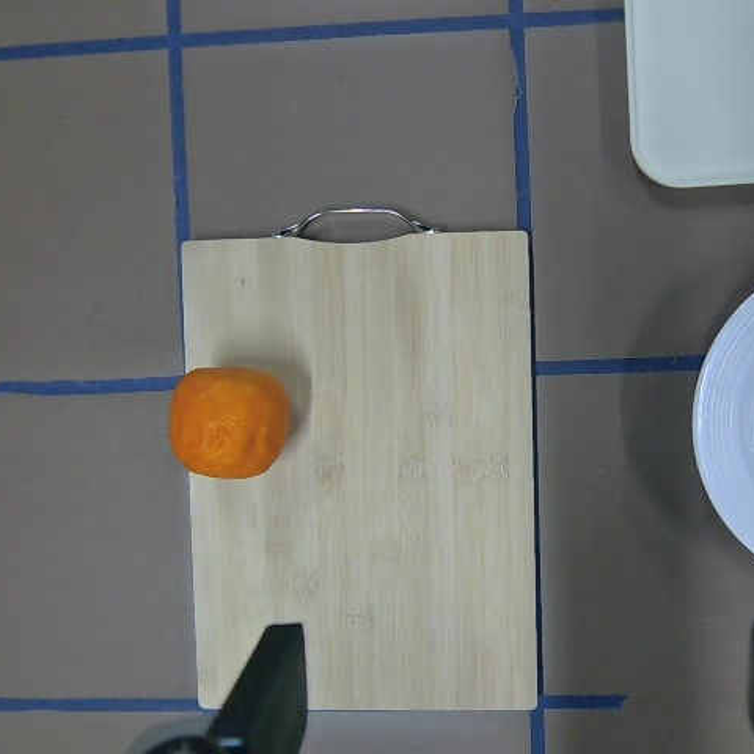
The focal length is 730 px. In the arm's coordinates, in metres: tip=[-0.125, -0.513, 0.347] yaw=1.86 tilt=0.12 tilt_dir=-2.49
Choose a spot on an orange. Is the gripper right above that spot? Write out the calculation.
Orange: at (228, 421)
Spot straight below the gripper: (508, 460)
Error right in the picture ~ -0.170 m
Error up in the picture ~ 0.035 m
Picture right, in the arm's axes = (cos(yaw), sin(yaw)) = (cos(1.86), sin(1.86)) = (-0.285, 0.958)
Picture up, in the arm's axes = (-sin(yaw), cos(yaw)) = (-0.958, -0.285)
Move = error right * picture right + error up * picture up = -0.170 * (-0.285, 0.958) + 0.035 * (-0.958, -0.285) = (0.015, -0.173) m
Target = tip + move = (-0.125, -0.513) + (0.015, -0.173) = (-0.110, -0.686) m
Length of the move = sqrt(0.015**2 + (-0.173)**2) = 0.174 m
Lined up (within 0.02 m)? 0.174 >= 0.02, so no
